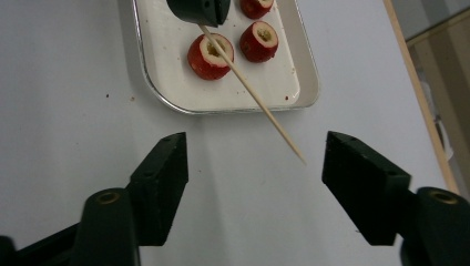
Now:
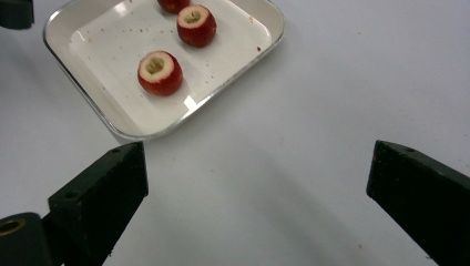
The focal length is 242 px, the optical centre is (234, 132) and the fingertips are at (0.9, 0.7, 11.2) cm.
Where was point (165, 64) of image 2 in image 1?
[224, 55]
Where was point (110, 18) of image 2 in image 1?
out of view
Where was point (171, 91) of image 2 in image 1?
[209, 78]
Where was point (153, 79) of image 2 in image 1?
[208, 59]
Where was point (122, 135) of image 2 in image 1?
[149, 85]
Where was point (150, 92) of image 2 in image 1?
[191, 64]
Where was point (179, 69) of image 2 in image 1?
[229, 67]
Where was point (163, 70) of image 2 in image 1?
[220, 58]
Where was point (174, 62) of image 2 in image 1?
[232, 60]
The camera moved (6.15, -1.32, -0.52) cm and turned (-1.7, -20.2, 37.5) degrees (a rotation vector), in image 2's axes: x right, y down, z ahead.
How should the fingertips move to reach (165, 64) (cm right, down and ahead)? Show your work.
In image 1: (224, 55)
Lens distortion: small
Without the rotation = (224, 55) rotated by (1.7, 20.2, -37.5) degrees = (256, 42)
Parallax in x = 256 - 165 = 91 px
Pixels from centre = 256 - 234 = 22 px
Depth = (focal length · move right - pixels from centre · move ahead) / parallax = (242 · 6.15 - 22 · (-0.52)) / 91 = (1488.3 - (-11.44)) / 91 = 1499.74 / 91 = 16.5 cm
Right of the camera = (x - centre x) · depth / focal length = (165 - 234) · 16.5 / 242 = -4.7 cm
Down from the camera = (y - centre y) · depth / focal length = (64 - 132) · 16.5 / 242 = -4.6 cm
From the fingertips = (right, down, depth) - fingertips = (-4.7, -4.6, 16.5) - (0.9, 0.7, 11.2) = (-5.6, -5.3, 5.3) cm
Would closing now pinch that exact spot? no
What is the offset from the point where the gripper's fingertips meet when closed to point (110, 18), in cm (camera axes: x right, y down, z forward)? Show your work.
In image 1: out of view, so can't triangulate
Estimated depth ≈ 21.1 cm
Right of the camera ≈ -11.0 cm
Down from the camera ≈ -10.1 cm
From the fingertips = (right, down, depth) - fingertips = (-11.0, -10.1, 21.1) - (0.9, 0.7, 11.2) = (-11.9, -10.8, 9.9) cm
Would closing now pinch that exact spot? no
